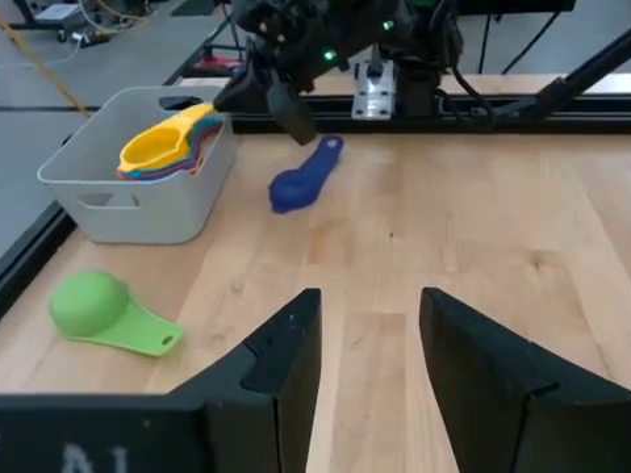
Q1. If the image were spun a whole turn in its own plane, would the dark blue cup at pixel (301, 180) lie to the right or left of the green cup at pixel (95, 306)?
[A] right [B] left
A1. [A] right

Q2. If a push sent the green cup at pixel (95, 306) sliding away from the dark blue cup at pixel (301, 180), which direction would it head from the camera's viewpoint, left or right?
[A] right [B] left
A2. [B] left

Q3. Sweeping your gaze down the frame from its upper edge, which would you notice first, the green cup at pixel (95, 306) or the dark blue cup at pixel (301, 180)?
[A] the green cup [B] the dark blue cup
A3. [B] the dark blue cup

